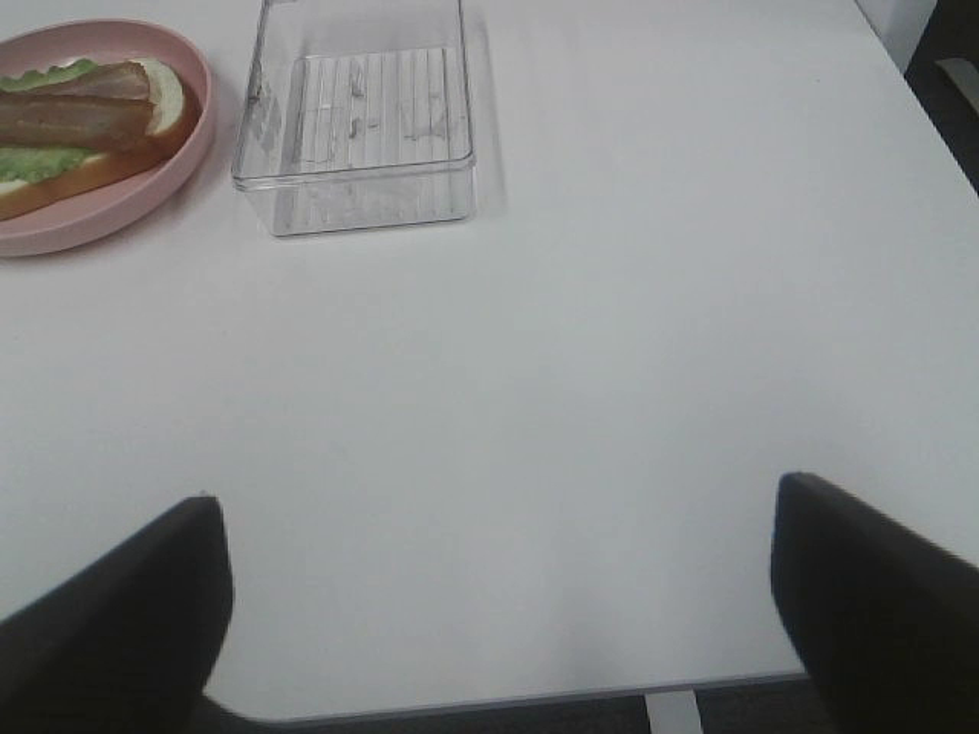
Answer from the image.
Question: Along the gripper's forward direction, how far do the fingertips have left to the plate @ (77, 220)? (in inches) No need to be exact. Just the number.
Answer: 13

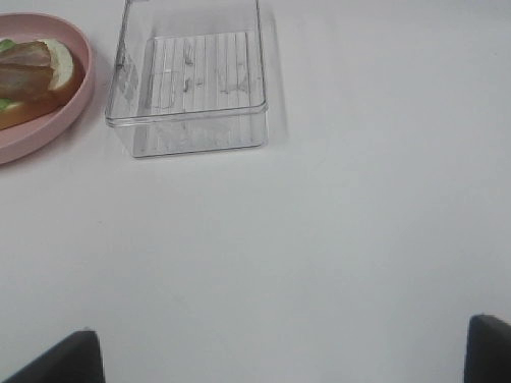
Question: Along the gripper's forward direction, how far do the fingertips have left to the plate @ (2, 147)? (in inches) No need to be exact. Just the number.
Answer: 13

